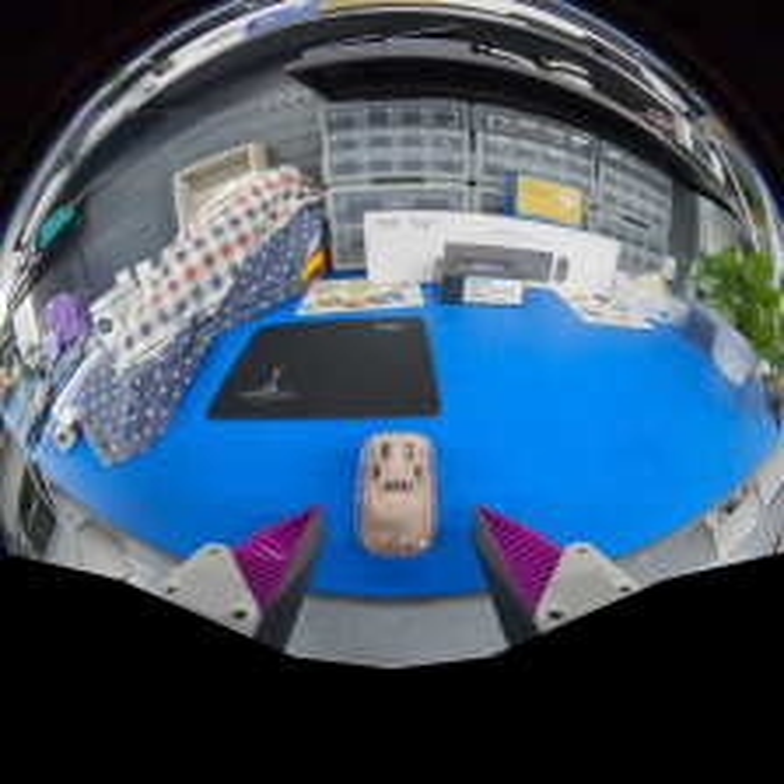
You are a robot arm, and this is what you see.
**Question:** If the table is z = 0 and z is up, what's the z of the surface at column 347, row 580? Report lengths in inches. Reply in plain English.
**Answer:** Its height is 0.0 in.

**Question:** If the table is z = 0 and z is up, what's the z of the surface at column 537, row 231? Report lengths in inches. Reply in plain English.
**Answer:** Its height is 4.9 in.

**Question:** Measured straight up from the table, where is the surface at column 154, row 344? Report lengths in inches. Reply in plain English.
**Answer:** Its height is 1.9 in.

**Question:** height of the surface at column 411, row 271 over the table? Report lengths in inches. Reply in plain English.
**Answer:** It's 1.2 in up.

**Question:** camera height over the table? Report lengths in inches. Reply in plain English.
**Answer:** The camera is at 8.3 in.

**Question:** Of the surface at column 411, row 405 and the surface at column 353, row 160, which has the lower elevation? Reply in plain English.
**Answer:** It's the surface at column 411, row 405.

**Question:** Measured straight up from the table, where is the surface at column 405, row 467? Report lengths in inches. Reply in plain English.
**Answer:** It's 0.8 in up.

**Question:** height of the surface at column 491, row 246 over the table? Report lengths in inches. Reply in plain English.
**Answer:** It's 3.3 in up.

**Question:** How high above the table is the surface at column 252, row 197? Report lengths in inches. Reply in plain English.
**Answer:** Its height is 8.4 in.

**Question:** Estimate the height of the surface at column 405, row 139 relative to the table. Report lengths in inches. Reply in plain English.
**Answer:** It's 11.7 in up.

